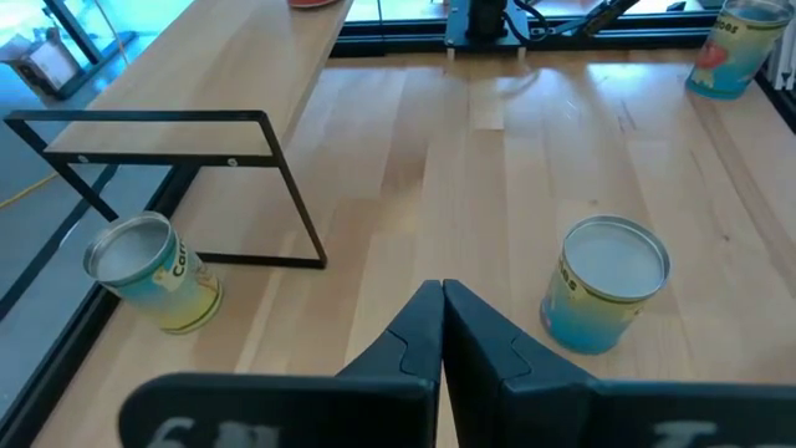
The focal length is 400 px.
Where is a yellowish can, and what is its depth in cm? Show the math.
Location: (151, 274)
Edges: (104, 229), (215, 311)
Size in pixels = √((215 − 104)² + (311 − 229)²) = 138 px
Physical size ≈ 11.4 cm
Distance = focal length × physical size ÷ size in pixels = 400 × 11.4 ÷ 138 = 33.0 cm
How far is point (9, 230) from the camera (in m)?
1.659
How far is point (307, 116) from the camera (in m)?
0.562
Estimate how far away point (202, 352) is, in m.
0.358
